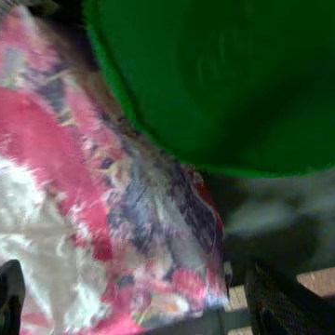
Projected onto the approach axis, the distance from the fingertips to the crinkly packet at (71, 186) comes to 0.015 m.
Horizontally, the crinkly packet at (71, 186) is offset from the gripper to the left.
